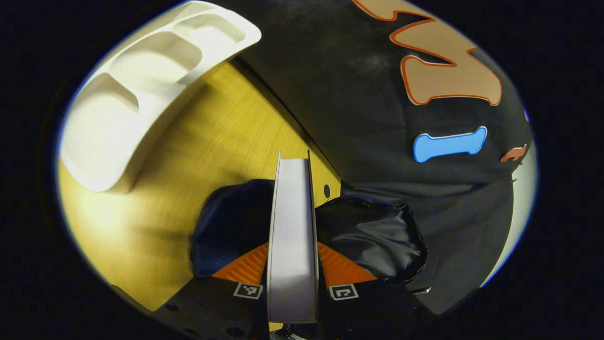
(1) Compute the depth of the open schoolbag @ (x=372, y=236) in camera coordinates. Round it. Answer in a sentence.
Solution: By my estimate, the open schoolbag @ (x=372, y=236) is 21 cm from the camera.
(2) How far does the point at (x=293, y=291) lie from the point of view of this shot? Round it. Answer in a sentence.
Solution: Looking through the camera, the point at (x=293, y=291) is about 8 cm away.
(3) how far behind the point at (x=340, y=285), depth-wise, is the point at (x=165, y=149)? Round it. Answer in a sentence.
Solution: The additional distance from the camera to the point at (x=165, y=149), beyond the point at (x=340, y=285), is 13 cm.
(4) Which would the camera see as farther away: the point at (x=361, y=217) or the point at (x=312, y=233)? Answer in a sentence.
Solution: Depth comparison of the point at (x=361, y=217) and the point at (x=312, y=233): the farther is the point at (x=361, y=217).
(5) Who is nearer to the camera, the point at (x=188, y=231) or the point at (x=284, y=235)? Answer in a sentence.
Solution: Between the point at (x=188, y=231) and the point at (x=284, y=235), the one closer to the camera is the point at (x=284, y=235).
